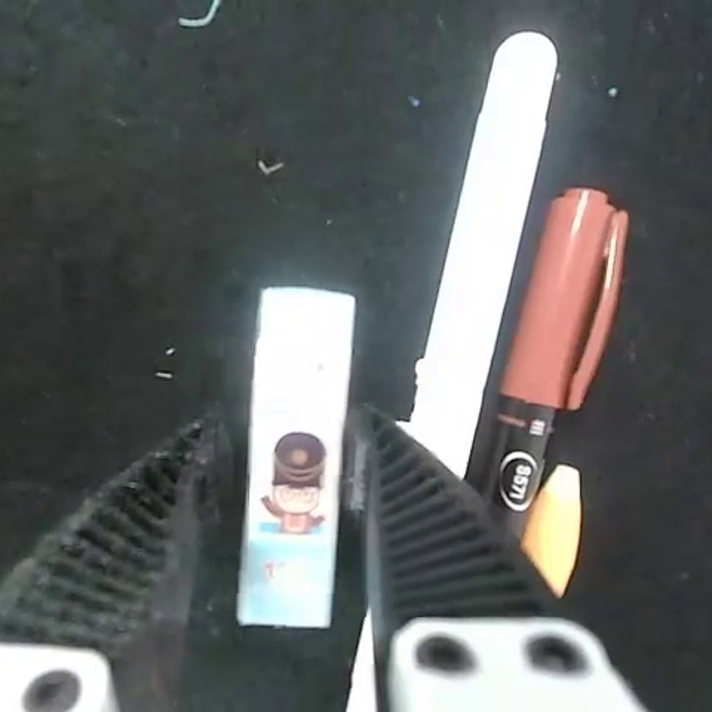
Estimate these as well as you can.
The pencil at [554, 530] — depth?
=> The depth is 13.5cm.
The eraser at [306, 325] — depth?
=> The depth is 11.5cm.
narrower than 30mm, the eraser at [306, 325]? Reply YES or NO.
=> YES
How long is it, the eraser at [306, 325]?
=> Somewhere around 6.0cm.
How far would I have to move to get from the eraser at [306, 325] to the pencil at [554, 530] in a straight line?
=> Somewhere around 6.7cm.
